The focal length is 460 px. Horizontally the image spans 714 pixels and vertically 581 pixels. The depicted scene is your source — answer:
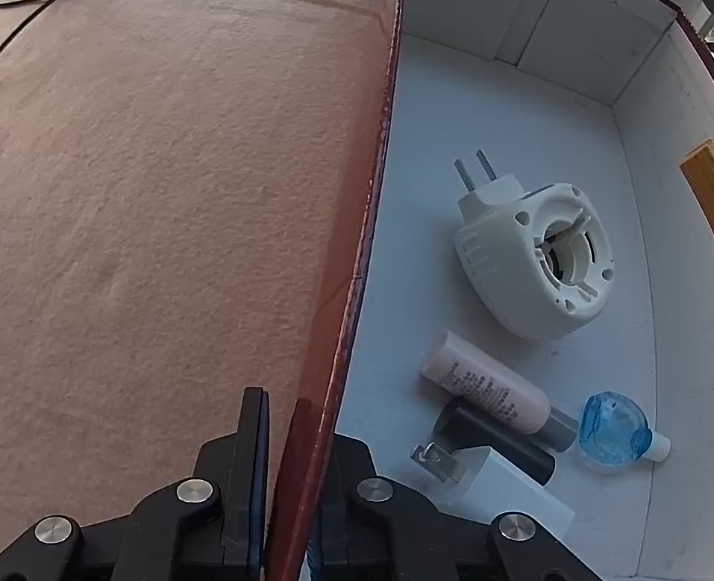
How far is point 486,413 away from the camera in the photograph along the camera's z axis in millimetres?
170

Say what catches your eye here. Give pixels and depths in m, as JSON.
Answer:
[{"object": "box", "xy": [509, 137], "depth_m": 0.248}]

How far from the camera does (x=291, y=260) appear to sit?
19.3 cm

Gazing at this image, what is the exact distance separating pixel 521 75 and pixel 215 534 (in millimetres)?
314

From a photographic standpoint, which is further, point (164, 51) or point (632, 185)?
point (632, 185)

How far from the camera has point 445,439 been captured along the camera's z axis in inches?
6.88

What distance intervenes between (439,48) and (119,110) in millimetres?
203

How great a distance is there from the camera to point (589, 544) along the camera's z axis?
0.170 metres

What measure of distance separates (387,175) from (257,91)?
0.085 meters

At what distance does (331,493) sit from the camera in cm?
8.1

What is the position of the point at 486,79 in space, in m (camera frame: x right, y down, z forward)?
(0.087, -0.133, 0.266)

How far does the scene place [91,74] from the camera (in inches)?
8.43

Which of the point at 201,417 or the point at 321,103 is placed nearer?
the point at 201,417

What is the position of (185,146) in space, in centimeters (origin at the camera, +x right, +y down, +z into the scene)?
(-8.2, -7.1, 20.5)

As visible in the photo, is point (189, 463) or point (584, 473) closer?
point (189, 463)

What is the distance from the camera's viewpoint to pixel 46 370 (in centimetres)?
15.3

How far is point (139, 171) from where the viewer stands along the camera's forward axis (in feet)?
0.640

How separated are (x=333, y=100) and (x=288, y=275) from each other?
108 millimetres
